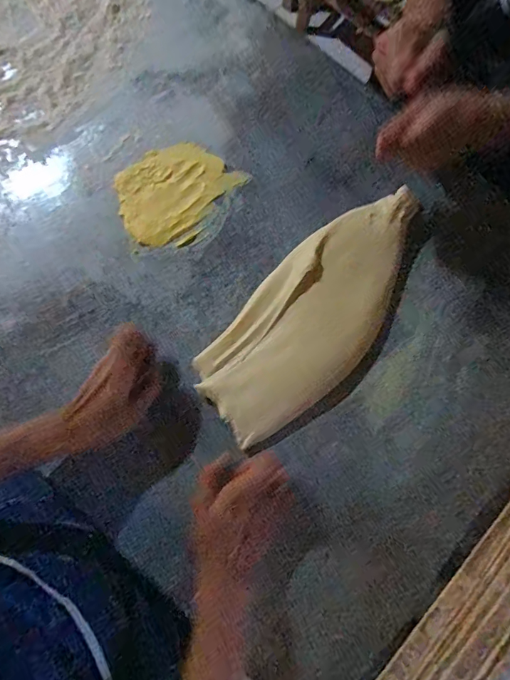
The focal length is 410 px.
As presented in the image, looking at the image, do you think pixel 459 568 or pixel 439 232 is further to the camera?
pixel 439 232

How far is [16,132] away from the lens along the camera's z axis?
1.725 ft

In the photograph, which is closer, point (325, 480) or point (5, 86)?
point (325, 480)

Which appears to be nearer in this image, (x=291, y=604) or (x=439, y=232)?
(x=291, y=604)

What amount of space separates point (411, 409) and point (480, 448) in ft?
0.291

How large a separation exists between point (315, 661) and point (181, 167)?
0.578m

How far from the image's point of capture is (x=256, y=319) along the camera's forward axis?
47.3 cm

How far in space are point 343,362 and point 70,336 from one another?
1.041ft

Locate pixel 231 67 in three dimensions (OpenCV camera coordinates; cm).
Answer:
(-3.1, -36.1, 54.8)

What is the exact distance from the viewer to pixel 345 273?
1.578 ft

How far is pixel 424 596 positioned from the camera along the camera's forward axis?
1.455ft

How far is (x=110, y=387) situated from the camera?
0.419 meters

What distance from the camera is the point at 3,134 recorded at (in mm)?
524

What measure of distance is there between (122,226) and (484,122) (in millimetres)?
452

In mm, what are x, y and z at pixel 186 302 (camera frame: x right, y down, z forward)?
(-81, -44, 491)

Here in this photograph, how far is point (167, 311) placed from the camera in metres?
0.487

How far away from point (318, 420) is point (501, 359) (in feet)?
0.798

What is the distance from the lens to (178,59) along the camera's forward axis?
1.797 ft

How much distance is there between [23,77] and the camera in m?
0.538

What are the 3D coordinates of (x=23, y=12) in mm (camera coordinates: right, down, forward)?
(-309, -437, 553)

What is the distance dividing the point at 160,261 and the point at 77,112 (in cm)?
23.0
